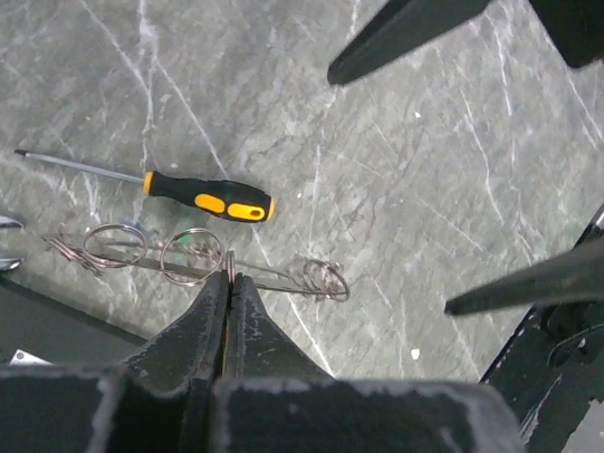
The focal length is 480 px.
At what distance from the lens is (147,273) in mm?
377

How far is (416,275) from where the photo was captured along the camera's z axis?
17.79 inches

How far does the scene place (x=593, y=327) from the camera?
19.72 inches

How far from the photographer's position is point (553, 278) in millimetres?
144

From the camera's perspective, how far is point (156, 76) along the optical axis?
37.7cm

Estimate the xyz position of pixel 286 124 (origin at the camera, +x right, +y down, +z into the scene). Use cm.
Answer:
(-1.4, -8.7, 41.1)

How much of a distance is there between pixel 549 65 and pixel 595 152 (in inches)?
3.94

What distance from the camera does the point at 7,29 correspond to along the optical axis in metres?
0.341

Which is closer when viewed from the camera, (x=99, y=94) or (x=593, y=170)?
(x=99, y=94)

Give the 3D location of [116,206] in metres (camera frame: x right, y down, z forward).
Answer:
(-0.147, -0.015, 0.369)

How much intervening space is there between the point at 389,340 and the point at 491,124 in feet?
0.740

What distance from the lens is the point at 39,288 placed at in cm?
35.2

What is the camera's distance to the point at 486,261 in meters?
0.474

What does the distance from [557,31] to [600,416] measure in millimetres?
476

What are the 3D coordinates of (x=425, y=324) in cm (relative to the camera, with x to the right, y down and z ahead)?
(11.3, 9.0, 45.6)

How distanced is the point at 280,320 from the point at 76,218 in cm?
18.7

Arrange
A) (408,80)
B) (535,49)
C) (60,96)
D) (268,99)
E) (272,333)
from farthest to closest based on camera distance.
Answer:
(535,49) > (408,80) > (268,99) > (60,96) > (272,333)

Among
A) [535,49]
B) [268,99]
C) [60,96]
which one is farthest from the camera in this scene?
[535,49]

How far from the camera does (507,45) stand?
477mm

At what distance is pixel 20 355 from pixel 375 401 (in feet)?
1.206

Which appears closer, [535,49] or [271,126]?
[271,126]

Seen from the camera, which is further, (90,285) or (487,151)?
(487,151)

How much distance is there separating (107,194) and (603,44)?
32.3 cm
